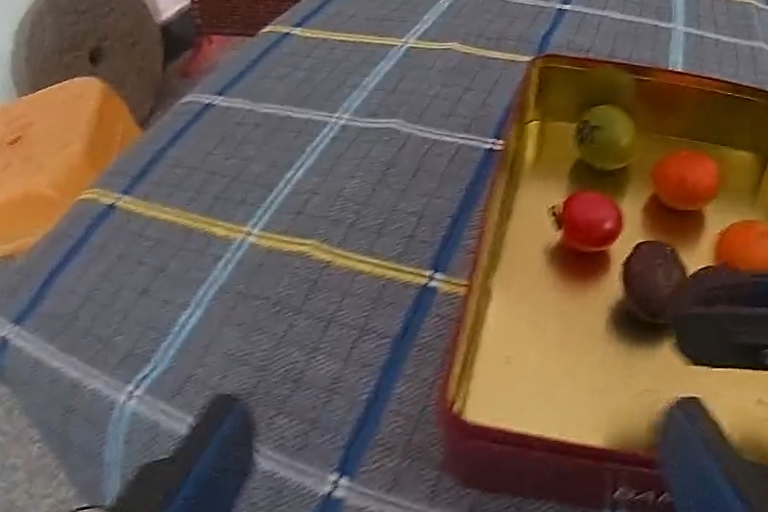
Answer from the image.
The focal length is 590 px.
> Which is closer: the orange plastic stool @ (11,176), the red fruit @ (587,220)?
[A] the orange plastic stool
[B] the red fruit
[B]
> Camera-to-green fruit @ (603,133) range?
[A] 14.7 cm
[B] 30.8 cm
[C] 7.0 cm
[D] 64.4 cm
[B]
> What is the direct line distance between the orange plastic stool @ (11,176) and the red fruit @ (587,220)?
[A] 72.3 cm
[B] 219.0 cm
[C] 125.8 cm
[A]
